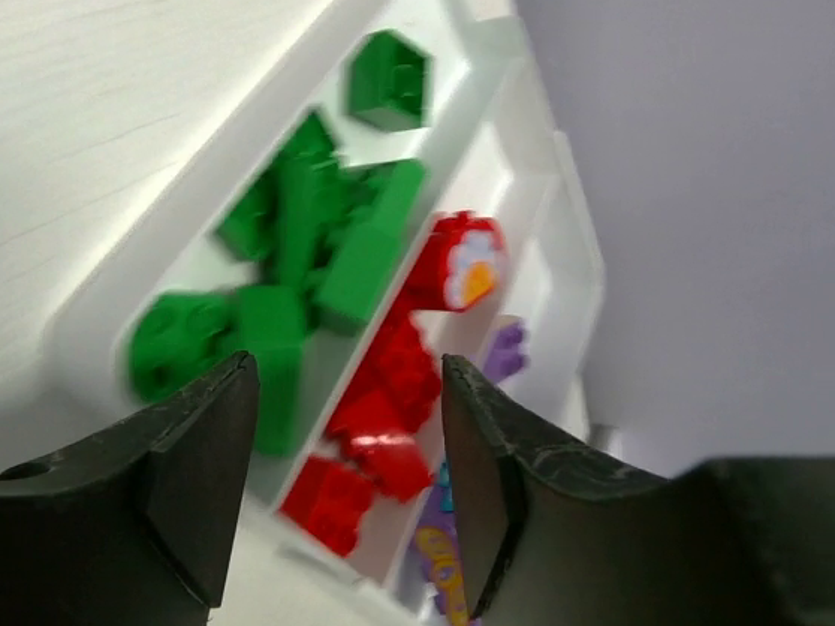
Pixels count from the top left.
Q: Along the approach direction, how far is the tray seen at (201,190) past the fingertips (mm)?
A: In the gripper's forward direction, the gap from the tips to the tray seen at (201,190) measures 53 millimeters.
Q: how far forward along the gripper's axis is the green bricks seen at (307,235) relative to the finger tips
Answer in mm.
A: In the pointing direction, the distance still to close between the jaws and the green bricks seen at (307,235) is 58 millimeters.
Q: Could you work out how far sideways the hand must move to line up with the red bricks seen at (380,400) (mm)?
A: The left/right displacement of the red bricks seen at (380,400) relative to the tool tip is 10 millimeters to the right.
Q: Which way should the end effector shift to line up with the tray seen at (201,190), left or right?
A: To line up with the tray seen at (201,190), the gripper must shift left.
Q: Can you confirm the jaws are lined up with the green bricks seen at (307,235) to within 35 millimeters?
A: yes
Q: Along the approach direction, how far must the gripper still advance to reach the red bricks seen at (380,400) (mm)?
A: Ignoring sideways offset, the red bricks seen at (380,400) are ahead of the fingertips along the gripper's pointing direction by 30 millimeters.
